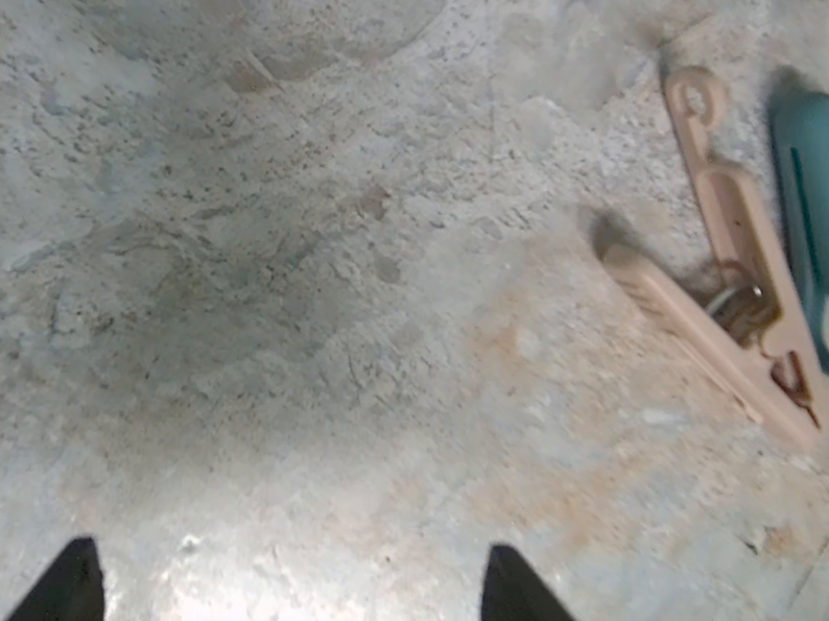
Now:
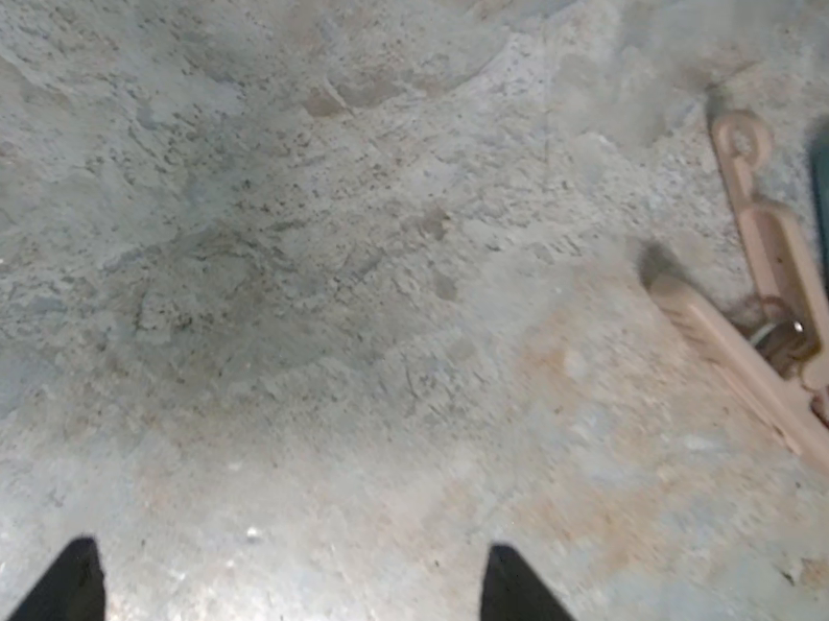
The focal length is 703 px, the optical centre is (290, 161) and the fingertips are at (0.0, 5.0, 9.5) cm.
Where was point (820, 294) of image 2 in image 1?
[778, 256]
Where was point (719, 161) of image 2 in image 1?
[673, 121]
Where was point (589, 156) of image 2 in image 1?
[536, 122]
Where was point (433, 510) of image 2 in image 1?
[382, 505]
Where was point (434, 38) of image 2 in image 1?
[367, 1]
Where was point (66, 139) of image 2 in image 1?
out of view
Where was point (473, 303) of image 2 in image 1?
[418, 284]
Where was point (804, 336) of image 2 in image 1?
[763, 301]
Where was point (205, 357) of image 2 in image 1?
[129, 359]
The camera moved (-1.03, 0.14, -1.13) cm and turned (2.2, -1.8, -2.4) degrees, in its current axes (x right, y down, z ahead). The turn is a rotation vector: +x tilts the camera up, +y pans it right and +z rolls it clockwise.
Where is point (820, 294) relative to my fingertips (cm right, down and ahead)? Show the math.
Same point in image 1: (778, 256)
Lens distortion: small, but non-square pixels can throw off triangulation
Estimated depth ≈ 15.0 cm
Right of the camera = (x - centre x) · depth / focal length = (820 - 290) · 15.0 / 703 = 11.3 cm
Down from the camera = (y - centre y) · depth / focal length = (294 - 161) · 15.0 / 703 = 2.8 cm
Offset = (right, down, depth) - fingertips = (11.3, 2.8, 15.0) - (0.0, 5.0, 9.5) = (11.3, -2.2, 5.5) cm
Would closing now pinch that exact spot? no
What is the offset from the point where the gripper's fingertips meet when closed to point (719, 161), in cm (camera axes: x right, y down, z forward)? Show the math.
Same point in image 1: (673, 121)
Lens distortion: small
Corrected for the turn = (673, 121) rotated by (-2.2, 1.8, 2.4) degrees = (703, 164)
Disparity in x = 703 - 719 = -16 px
Pixels from centre = 703 - 290 = 413 px
Depth = (focal length · move right - pixels from centre · move ahead) / disparity = (703 · (-1.03) - 413 · (-1.13)) / (-16) = (-724.09 - (-466.69)) / (-16) = -257.4 / (-16) = 16.1 cm
Right of the camera = (x - centre x) · depth / focal length = (719 - 290) · 16.1 / 703 = 9.8 cm
Down from the camera = (y - centre y) · depth / focal length = (161 - 161) · 16.1 / 703 = 0.0 cm
Offset = (right, down, depth) - fingertips = (9.8, 0.0, 16.1) - (0.0, 5.0, 9.5) = (9.8, -5.0, 6.6) cm
Would closing now pinch that exact spot? no
